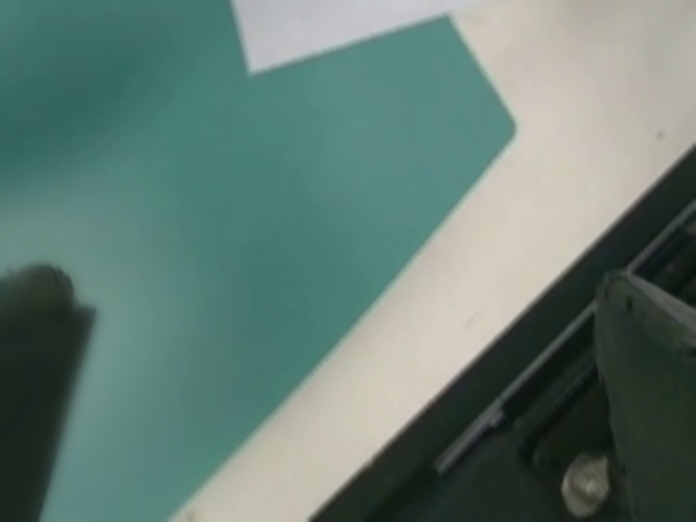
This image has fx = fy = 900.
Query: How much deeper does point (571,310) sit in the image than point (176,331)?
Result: 3.9 in.
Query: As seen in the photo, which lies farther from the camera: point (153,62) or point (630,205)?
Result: Point (630,205).
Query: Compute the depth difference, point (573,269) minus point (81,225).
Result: 4.6 in.
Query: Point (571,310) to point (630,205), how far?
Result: 2.3 in.
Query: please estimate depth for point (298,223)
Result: 12.8 in.
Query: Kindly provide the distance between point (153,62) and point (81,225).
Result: 2.3 in.
